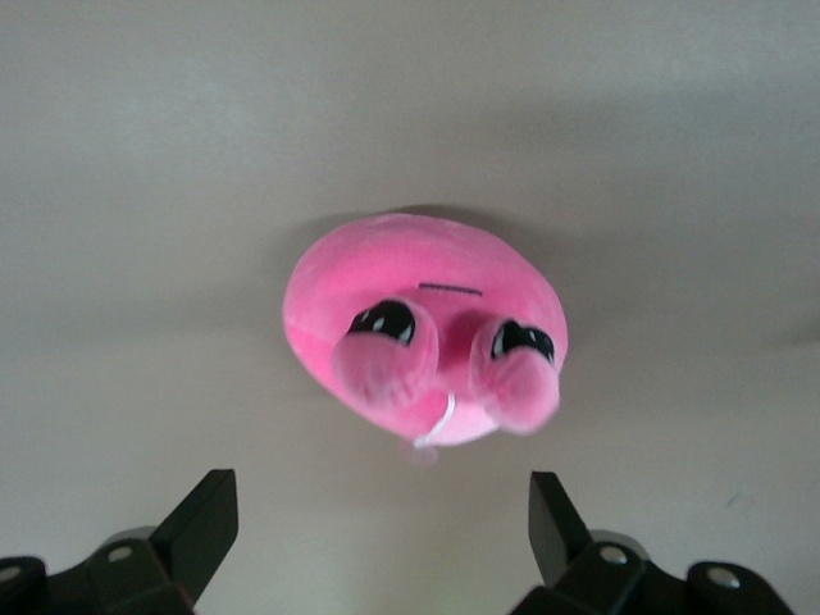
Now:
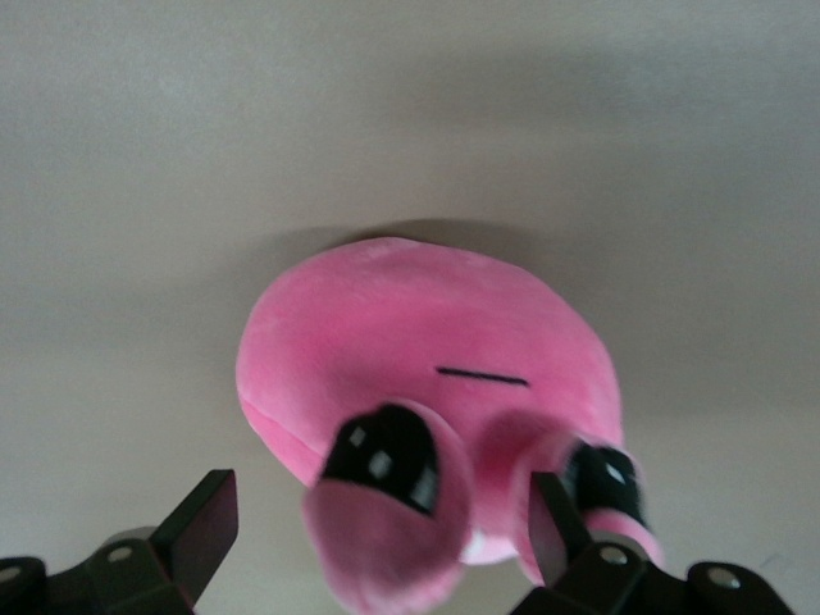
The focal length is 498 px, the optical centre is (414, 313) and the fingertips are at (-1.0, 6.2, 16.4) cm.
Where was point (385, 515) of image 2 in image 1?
[380, 345]
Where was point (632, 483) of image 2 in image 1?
[545, 345]
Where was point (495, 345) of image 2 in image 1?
[460, 269]
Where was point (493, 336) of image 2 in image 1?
[459, 264]
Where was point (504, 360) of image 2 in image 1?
[465, 279]
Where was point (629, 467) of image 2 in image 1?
[547, 338]
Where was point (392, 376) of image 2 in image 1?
[390, 289]
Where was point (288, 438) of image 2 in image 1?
[320, 346]
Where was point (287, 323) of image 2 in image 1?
[320, 266]
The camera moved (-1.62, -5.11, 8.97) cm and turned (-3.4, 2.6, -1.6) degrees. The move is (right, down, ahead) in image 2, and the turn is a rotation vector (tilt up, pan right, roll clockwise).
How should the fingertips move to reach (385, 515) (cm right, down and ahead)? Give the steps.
Match in image 1: (380, 345)
Lens distortion: small
Corrected for the turn = (380, 345) rotated by (3.4, -2.6, 1.6) degrees = (357, 314)
Shift in y = 314 - 515 = -201 px
Pixels from centre = 314 - 313 = 1 px
Depth = (focal length * move down - pixels from centre * move ahead) / shift = (498 * (-5.11) - 1 * 8.97) / (-201) = (-2544.78 - 8.97) / (-201) = -2553.75 / (-201) = 12.7 cm
Right of the camera = (x - centre x) * depth / focal length = (385 - 414) * 12.7 / 498 = -0.7 cm
Down from the camera = (y - centre y) * depth / focal length = (515 - 313) * 12.7 / 498 = 5.2 cm
Offset = (right, down, depth) - fingertips = (-0.7, 5.2, 12.7) - (-1.0, 6.2, 16.4) = (0.3, -1.0, -3.7) cm
Would the fingertips close on that exact spot? maybe
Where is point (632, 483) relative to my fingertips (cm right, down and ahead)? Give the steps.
Match in image 1: (545, 345)
Lens distortion: small
Corrected for the turn = (545, 345) rotated by (3.4, -2.6, 1.6) degrees = (520, 319)
Shift in y = 319 - 483 = -164 px
Pixels from centre = 319 - 313 = 6 px
Depth = (focal length * move down - pixels from centre * move ahead) / shift = (498 * (-5.11) - 6 * 8.97) / (-164) = (-2544.78 - 53.82) / (-164) = -2598.6 / (-164) = 15.8 cm
Right of the camera = (x - centre x) * depth / focal length = (632 - 414) * 15.8 / 498 = 6.9 cm
Down from the camera = (y - centre y) * depth / focal length = (483 - 313) * 15.8 / 498 = 5.4 cm
Offset = (right, down, depth) - fingertips = (6.9, 5.4, 15.8) - (-1.0, 6.2, 16.4) = (7.9, -0.8, -0.6) cm
Would the fingertips close on that exact spot? no
